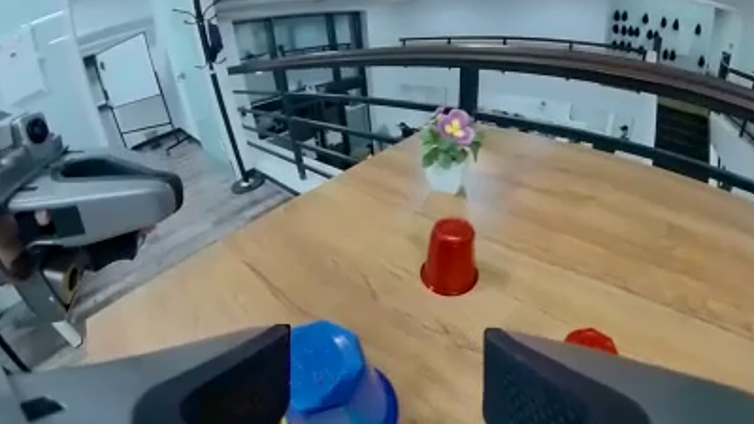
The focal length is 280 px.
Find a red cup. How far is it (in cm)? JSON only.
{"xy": [451, 255], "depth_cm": 30.6}
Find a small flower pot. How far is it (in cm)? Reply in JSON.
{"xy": [443, 144], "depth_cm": 44.0}
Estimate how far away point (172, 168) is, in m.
2.913
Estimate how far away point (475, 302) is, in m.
0.316
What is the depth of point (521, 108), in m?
5.218
